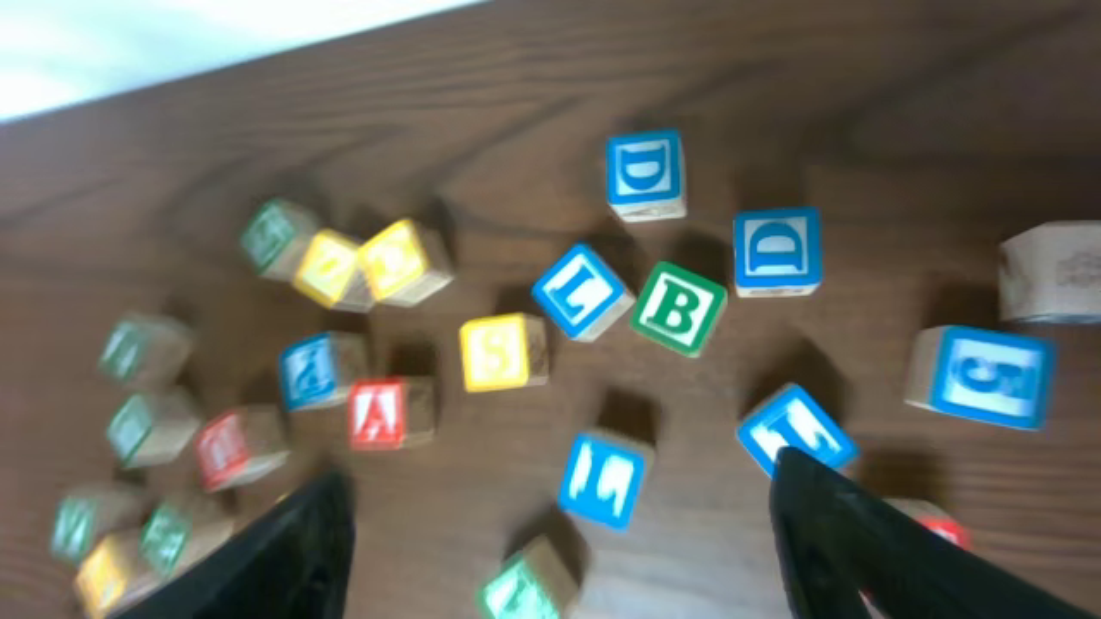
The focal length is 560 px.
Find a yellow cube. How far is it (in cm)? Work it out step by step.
Pixel: (331, 282)
Edges: (326, 307), (357, 241)
Size in the image = √((357 - 326)² + (307 - 241)²) = 73 px
Real size ≈ 3.6 cm
Depth = focal length × real size / size in the image = 560 × 3.6 / 73 = 27.6 cm
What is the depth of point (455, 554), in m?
0.274
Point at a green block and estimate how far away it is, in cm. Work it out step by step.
Pixel: (682, 300)
Edges: (644, 291), (715, 326)
Size in the image = √((715 - 644)² + (326 - 291)²) = 79 px
Real size ≈ 3.1 cm
Depth = focal length × real size / size in the image = 560 × 3.1 / 79 = 22.0 cm
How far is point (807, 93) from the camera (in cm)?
24.2
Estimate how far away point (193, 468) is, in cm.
33.7
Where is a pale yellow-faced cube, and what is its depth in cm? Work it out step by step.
Pixel: (503, 341)
Edges: (500, 315), (508, 387)
Size in the image = √((508 - 500)² + (387 - 315)²) = 72 px
Real size ≈ 3.2 cm
Depth = focal length × real size / size in the image = 560 × 3.2 / 72 = 24.9 cm
